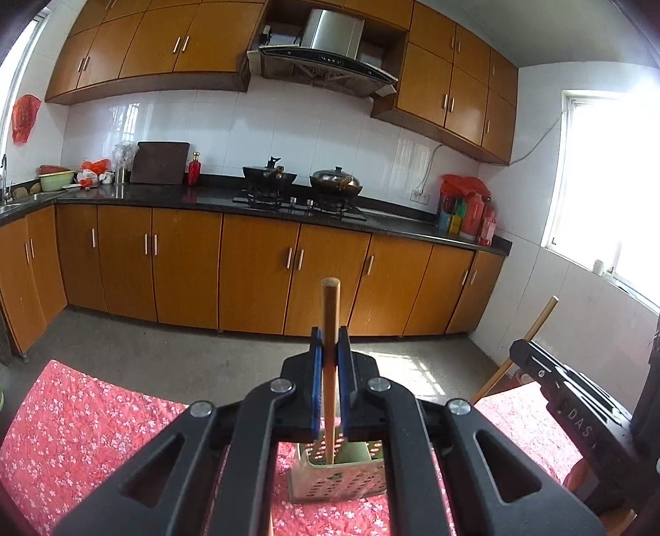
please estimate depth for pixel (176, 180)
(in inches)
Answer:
56.3
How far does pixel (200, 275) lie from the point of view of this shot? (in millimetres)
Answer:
1218
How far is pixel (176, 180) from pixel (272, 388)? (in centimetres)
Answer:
179.2
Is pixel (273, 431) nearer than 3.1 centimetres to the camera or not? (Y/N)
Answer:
N
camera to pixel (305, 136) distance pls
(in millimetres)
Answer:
1598
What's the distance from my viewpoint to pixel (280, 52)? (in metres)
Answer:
0.989
